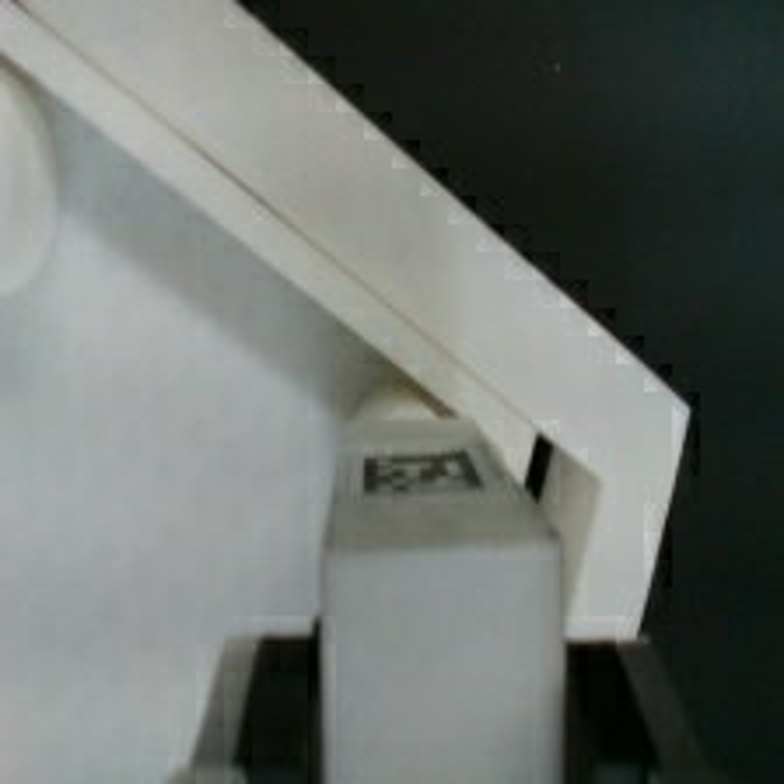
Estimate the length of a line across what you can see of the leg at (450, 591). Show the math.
True size ≈ 3.0 cm
Edge pixels: (323, 591), (561, 591)
Size in pixels = 561 − 323 = 238 px
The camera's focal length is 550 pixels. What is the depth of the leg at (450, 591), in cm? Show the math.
Depth = focal length × true size ÷ size in pixels = 550 × 3.0 ÷ 238 = 6.9 cm
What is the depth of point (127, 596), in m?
0.153
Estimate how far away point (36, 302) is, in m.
0.144
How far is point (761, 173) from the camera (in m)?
0.178
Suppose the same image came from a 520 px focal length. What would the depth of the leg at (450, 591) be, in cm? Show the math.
Depth = focal length × true size ÷ size in pixels = 520 × 3.0 ÷ 238 = 6.6 cm
